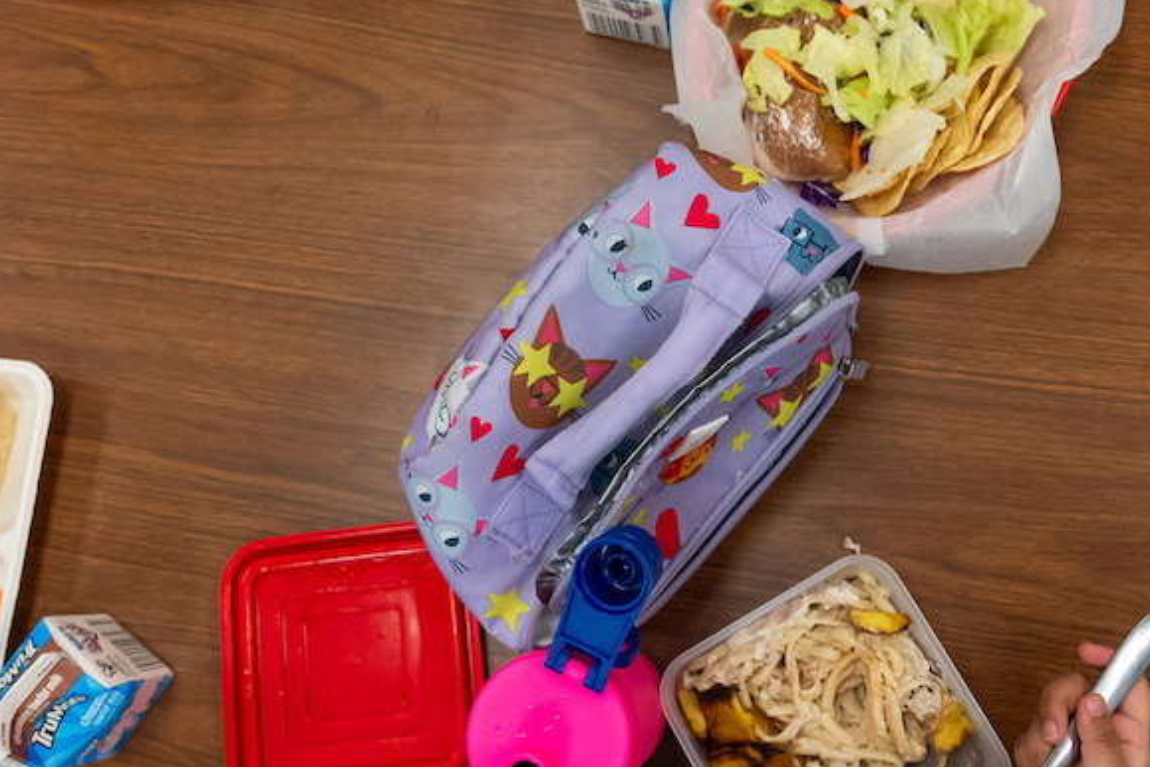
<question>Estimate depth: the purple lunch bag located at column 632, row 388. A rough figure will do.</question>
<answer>About 61 cm.</answer>
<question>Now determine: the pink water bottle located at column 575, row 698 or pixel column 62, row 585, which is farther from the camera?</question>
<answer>Pixel column 62, row 585.</answer>
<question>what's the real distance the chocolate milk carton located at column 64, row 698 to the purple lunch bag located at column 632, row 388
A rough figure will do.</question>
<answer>Somewhere around 34 cm.</answer>
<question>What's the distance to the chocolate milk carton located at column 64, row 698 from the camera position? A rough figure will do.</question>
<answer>I'd estimate 69 cm.</answer>
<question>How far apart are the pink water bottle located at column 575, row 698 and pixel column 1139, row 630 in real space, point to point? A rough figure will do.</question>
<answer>~28 cm</answer>
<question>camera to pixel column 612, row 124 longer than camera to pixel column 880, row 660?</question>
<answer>yes</answer>
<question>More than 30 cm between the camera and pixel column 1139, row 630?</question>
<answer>yes</answer>
